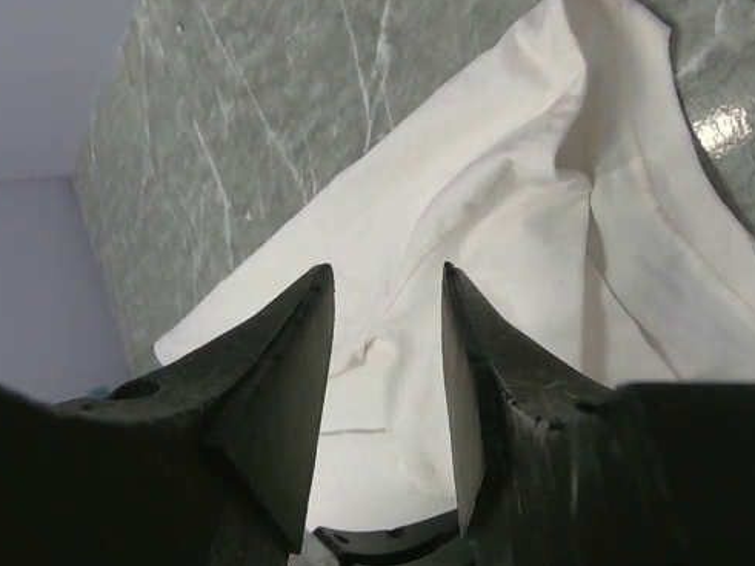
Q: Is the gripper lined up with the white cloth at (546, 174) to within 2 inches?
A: No.
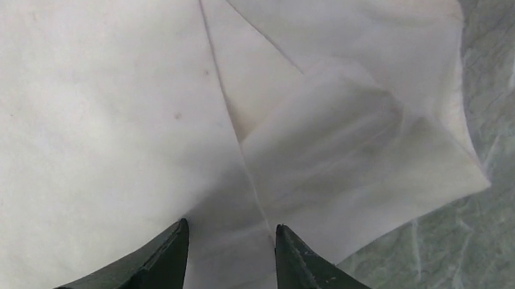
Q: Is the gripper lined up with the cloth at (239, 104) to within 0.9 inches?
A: No.
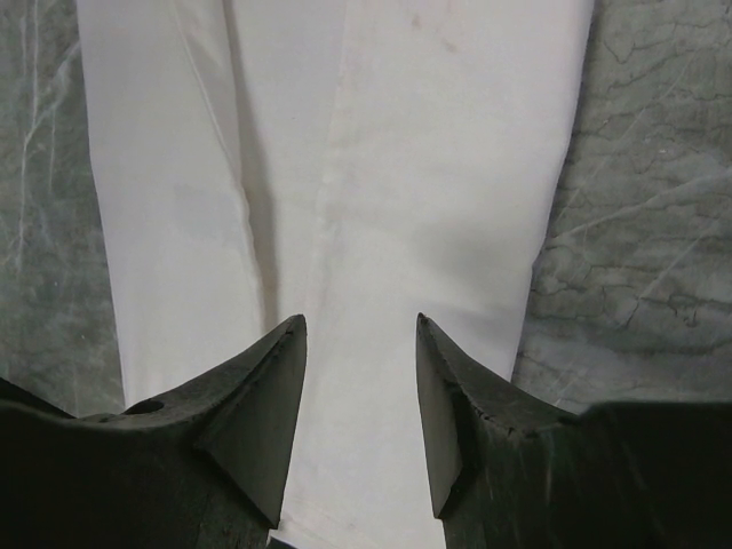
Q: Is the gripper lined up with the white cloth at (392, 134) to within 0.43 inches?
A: No.
